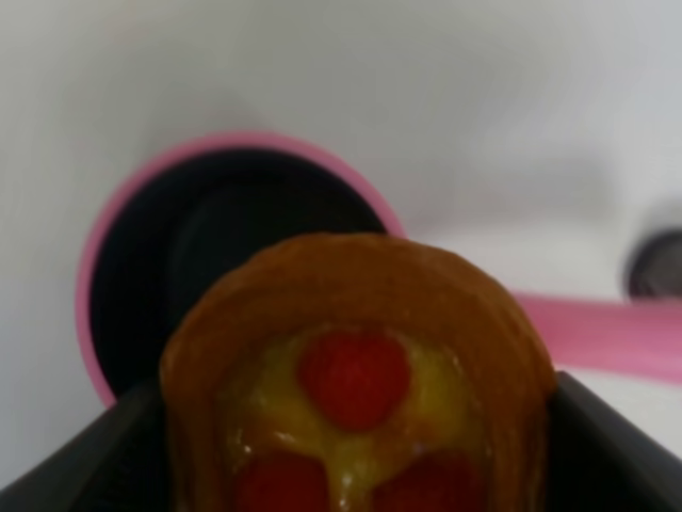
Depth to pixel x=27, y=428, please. 210 millimetres
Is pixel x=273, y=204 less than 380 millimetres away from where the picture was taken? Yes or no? Yes
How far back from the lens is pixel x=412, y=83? 204 millimetres
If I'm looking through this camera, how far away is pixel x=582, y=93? 202 millimetres
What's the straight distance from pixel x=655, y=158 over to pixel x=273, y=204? 120 millimetres
